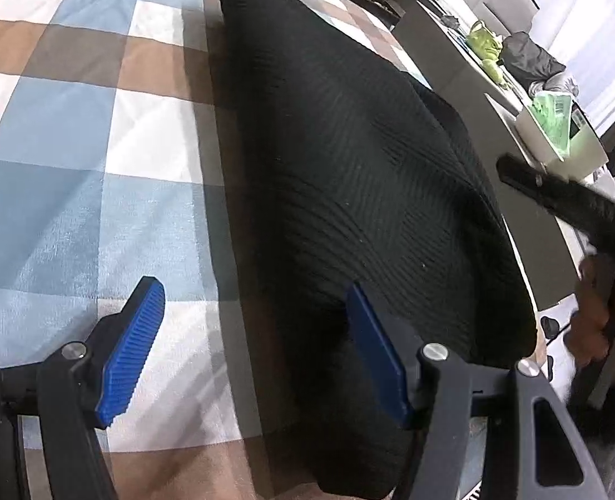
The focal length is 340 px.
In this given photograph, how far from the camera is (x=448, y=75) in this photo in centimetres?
76.7

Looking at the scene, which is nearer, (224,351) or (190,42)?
(224,351)

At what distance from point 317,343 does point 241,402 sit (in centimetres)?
4.4

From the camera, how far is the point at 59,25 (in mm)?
153

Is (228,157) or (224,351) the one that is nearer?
(224,351)

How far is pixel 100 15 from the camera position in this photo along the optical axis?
0.180m

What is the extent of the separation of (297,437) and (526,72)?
272.1 cm

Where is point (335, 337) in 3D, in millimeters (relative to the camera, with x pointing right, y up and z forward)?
(11, -34, 129)

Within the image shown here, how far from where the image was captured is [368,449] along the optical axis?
0.376ft

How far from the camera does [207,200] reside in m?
0.171

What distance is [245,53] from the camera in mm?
186

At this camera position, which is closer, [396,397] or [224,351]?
[396,397]

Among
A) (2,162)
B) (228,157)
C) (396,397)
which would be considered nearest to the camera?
(396,397)

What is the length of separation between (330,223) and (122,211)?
9.5cm

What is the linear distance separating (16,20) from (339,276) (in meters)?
0.270

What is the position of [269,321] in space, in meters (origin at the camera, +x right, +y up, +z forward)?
(-0.017, -0.035, 0.161)

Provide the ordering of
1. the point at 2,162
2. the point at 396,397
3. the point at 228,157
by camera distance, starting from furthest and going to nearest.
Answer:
the point at 228,157
the point at 2,162
the point at 396,397

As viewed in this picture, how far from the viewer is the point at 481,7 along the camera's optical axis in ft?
7.442

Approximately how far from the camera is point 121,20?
0.189 metres

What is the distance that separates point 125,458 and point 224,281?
0.092m

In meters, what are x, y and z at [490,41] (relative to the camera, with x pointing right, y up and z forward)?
(0.619, 0.615, 0.830)

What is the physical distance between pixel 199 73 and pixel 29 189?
14.7 centimetres

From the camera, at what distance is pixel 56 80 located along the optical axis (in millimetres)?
141
